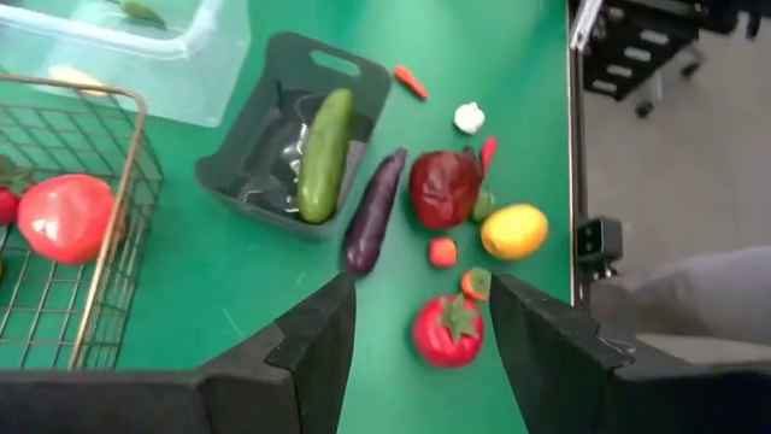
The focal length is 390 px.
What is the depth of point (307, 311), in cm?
8.0
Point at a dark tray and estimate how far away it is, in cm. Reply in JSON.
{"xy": [247, 174], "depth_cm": 43.5}
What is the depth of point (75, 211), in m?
0.340
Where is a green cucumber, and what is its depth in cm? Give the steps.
Pixel: (325, 150)
Edges: (302, 151), (346, 159)
Span in the image = sqrt((346 - 302)**2 + (159 - 151)**2) = 45 px
Actual span ~ 4.7 cm
Depth = focal length * actual span / span in the image = 390 * 4.7 / 45 = 40.7 cm
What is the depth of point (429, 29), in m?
0.551
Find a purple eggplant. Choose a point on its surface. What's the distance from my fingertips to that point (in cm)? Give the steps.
Where the fingertips would meet: at (425, 289), depth ~ 11.0 cm
Purple eggplant: at (365, 235), depth ~ 39.5 cm
Forward = object depth - fingertip depth = 39.5 - 11.0 = 28.5 cm
Right of the fingertips ~ -3.4 cm
Down from the fingertips ~ -0.4 cm
Straight-line distance = sqrt(forward**2 + right**2 + down**2) = sqrt(28.5**2 + (-3.4)**2 + (-0.4)**2) = 28.7 cm
